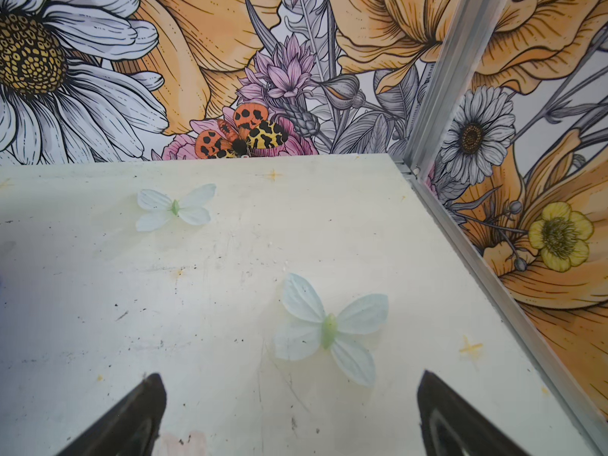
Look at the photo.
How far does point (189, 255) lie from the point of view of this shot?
27.7 cm.
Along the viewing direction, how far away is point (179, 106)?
37.8 cm.
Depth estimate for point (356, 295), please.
25.7 cm.
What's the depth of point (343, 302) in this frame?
25.1 cm.
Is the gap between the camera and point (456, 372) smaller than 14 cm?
No.
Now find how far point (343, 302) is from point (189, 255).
17.3 cm.
